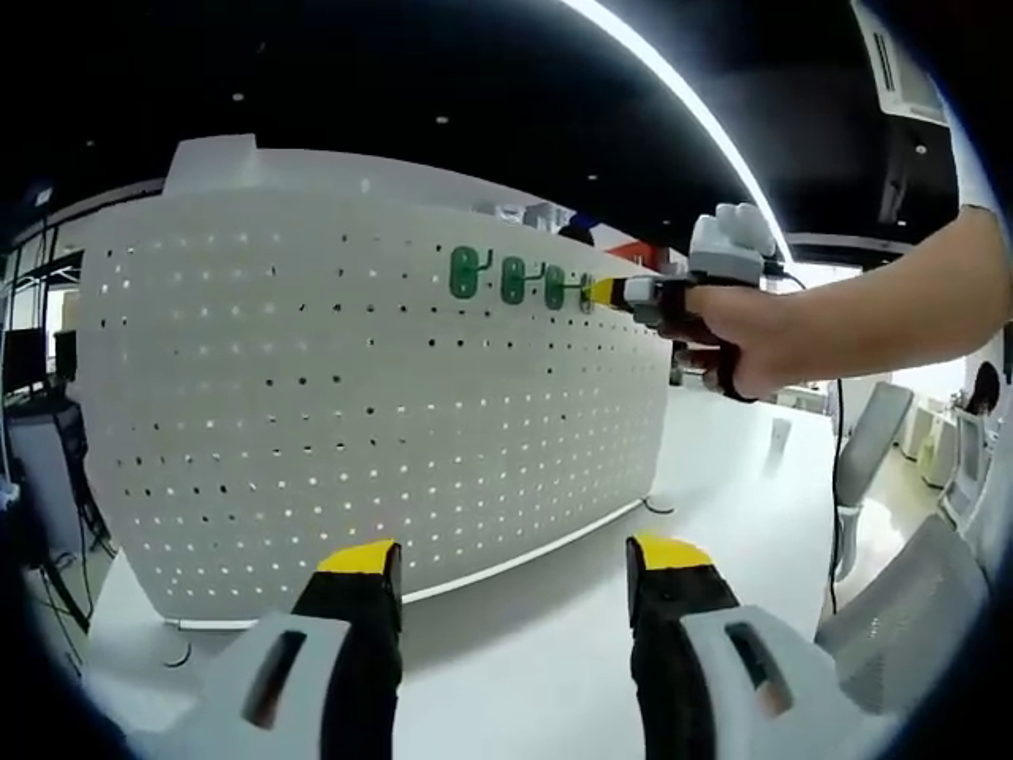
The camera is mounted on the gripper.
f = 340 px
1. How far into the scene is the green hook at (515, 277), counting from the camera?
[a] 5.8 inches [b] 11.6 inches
[b] 11.6 inches
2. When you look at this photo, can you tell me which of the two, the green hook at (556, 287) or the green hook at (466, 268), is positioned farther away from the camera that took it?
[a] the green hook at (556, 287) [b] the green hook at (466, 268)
[a] the green hook at (556, 287)
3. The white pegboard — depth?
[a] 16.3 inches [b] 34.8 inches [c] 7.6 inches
[c] 7.6 inches
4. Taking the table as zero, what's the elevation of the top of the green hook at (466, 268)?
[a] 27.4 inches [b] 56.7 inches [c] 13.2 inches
[c] 13.2 inches
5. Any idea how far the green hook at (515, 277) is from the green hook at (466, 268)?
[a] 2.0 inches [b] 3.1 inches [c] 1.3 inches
[a] 2.0 inches
